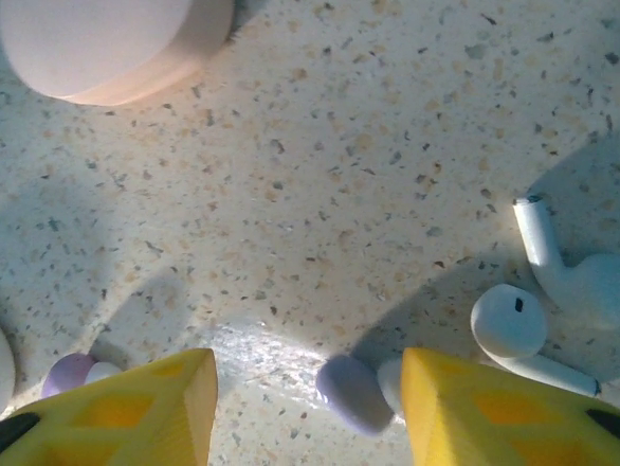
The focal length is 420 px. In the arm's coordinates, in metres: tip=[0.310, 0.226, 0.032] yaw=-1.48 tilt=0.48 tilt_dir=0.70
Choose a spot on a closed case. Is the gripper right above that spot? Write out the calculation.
Closed case: at (109, 22)
Going straight down, the gripper lands at: (330, 336)
Offset right in the image ~ -0.045 m
Offset up in the image ~ 0.079 m
Image right, in the arm's axes = (cos(yaw), sin(yaw)) = (cos(-1.48), sin(-1.48)) = (0.091, -0.996)
Image up, in the arm's axes = (-sin(yaw), cos(yaw)) = (0.996, 0.091)
Move = offset right * image right + offset up * image up = -0.045 * (0.091, -0.996) + 0.079 * (0.996, 0.091) = (0.075, 0.052) m
New position = tip + move = (0.310, 0.226) + (0.075, 0.052) = (0.385, 0.278) m
Distance to move = sqrt(0.075**2 + 0.052**2) = 0.091 m
Lined up (within 0.02 m)? 0.091 >= 0.02, so no
